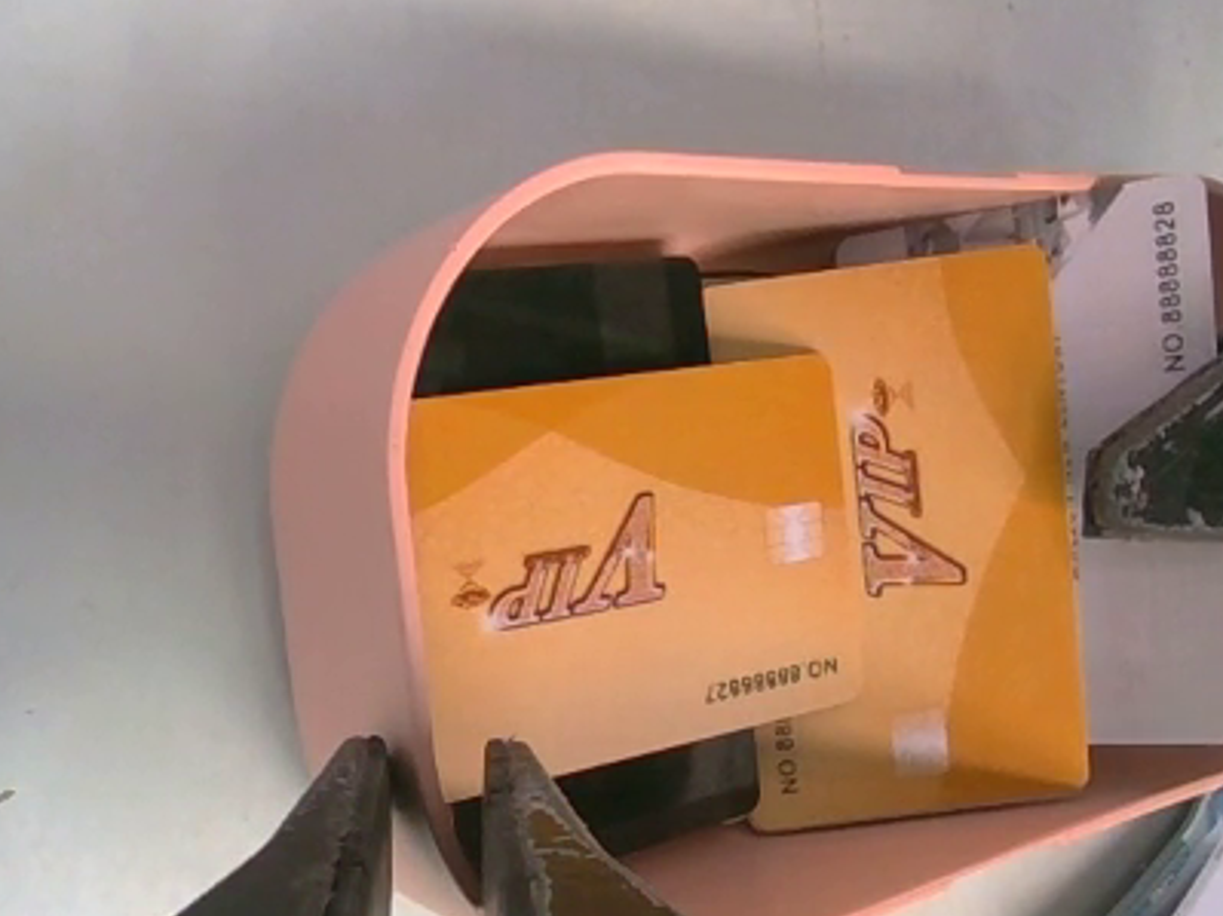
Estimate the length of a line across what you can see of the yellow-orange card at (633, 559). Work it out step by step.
Actual size: about 5.3 cm
Edges: (612, 376), (656, 748)
Size in the image = sqrt((656 - 612)^2 + (748 - 376)^2) = 375 px
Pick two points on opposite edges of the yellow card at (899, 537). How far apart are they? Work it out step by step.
Actual size: about 8.4 cm
Edges: (876, 268), (924, 814)
Size in the image = sqrt((924 - 876)^2 + (814 - 268)^2) = 548 px
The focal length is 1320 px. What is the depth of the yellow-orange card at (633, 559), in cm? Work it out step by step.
Depth = focal length * actual size / size in the image = 1320 * 5.3 / 375 = 18.7 cm
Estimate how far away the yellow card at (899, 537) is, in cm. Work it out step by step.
Depth = focal length * actual size / size in the image = 1320 * 8.4 / 548 = 20.2 cm
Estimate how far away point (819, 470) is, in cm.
19.7
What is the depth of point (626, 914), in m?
0.093
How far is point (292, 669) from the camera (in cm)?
17.0
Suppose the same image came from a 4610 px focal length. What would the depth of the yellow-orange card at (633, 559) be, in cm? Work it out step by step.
Depth = focal length * actual size / size in the image = 4610 * 5.3 / 375 = 65.2 cm
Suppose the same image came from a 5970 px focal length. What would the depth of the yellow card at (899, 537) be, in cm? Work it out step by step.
Depth = focal length * actual size / size in the image = 5970 * 8.4 / 548 = 91.5 cm
